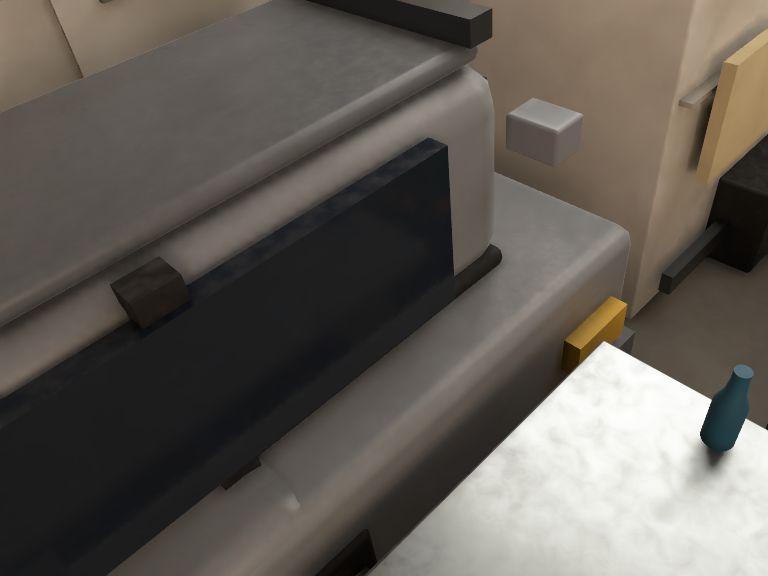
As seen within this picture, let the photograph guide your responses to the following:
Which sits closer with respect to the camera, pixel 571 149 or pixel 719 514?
pixel 719 514

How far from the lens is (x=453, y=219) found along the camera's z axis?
5.832 ft

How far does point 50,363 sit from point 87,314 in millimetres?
102

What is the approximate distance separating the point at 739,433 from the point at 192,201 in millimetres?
1336

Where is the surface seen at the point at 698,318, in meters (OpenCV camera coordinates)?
(1.407, 0.136, 2.968)

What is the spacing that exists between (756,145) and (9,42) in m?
3.120

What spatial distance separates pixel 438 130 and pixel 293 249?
514 mm

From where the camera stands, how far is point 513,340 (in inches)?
72.13

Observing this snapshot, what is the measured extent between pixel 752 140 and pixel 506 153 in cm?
98.9

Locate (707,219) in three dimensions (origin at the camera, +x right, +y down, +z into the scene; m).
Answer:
(1.530, -0.324, 3.138)

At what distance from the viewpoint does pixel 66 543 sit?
1233mm

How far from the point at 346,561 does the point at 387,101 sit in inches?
43.83

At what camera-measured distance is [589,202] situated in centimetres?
280.1

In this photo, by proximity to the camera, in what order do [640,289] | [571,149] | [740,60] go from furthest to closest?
1. [640,289]
2. [740,60]
3. [571,149]

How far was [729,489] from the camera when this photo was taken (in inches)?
57.57

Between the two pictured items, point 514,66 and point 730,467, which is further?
point 514,66

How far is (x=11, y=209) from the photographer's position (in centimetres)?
127.6

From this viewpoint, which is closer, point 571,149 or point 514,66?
point 571,149

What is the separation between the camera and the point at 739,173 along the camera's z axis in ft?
9.761

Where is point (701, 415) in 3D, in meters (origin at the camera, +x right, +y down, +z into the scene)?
(0.769, 0.309, 1.608)

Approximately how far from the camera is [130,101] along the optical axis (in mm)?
1573

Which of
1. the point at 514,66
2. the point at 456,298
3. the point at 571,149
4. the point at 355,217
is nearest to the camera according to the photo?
the point at 355,217

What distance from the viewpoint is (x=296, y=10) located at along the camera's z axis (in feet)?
6.229
